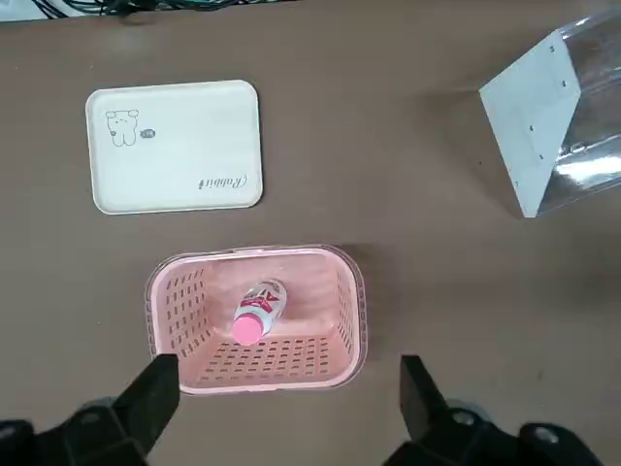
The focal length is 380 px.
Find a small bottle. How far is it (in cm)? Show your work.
Position in the image: (262, 306)
Opposite edges: (242, 301), (272, 321)
Apparent size = √((272 - 242)² + (321 - 301)²) = 36 px
Actual size ≈ 5.1 cm
Distance = focal length × actual size / apparent size = 380 × 5.1 / 36 = 53.8 cm
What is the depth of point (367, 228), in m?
0.670
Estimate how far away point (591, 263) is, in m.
0.660
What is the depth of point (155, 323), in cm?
51.4
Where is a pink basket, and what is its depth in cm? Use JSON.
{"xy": [313, 349], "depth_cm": 62.4}
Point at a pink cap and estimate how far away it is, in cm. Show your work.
Position in the image: (246, 330)
Opposite edges: (247, 314), (247, 345)
Apparent size = 345 - 314 = 31 px
Actual size ≈ 3.9 cm
Distance = focal length × actual size / apparent size = 380 × 3.9 / 31 = 47.8 cm
